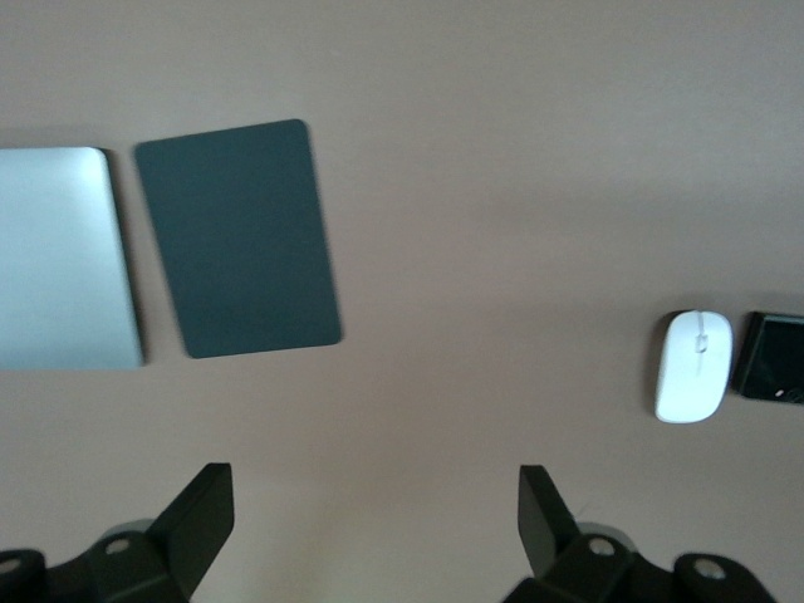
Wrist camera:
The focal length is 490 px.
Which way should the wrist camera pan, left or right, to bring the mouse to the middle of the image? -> Right
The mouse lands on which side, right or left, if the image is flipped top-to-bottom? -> Right
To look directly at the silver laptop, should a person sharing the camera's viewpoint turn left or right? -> Left
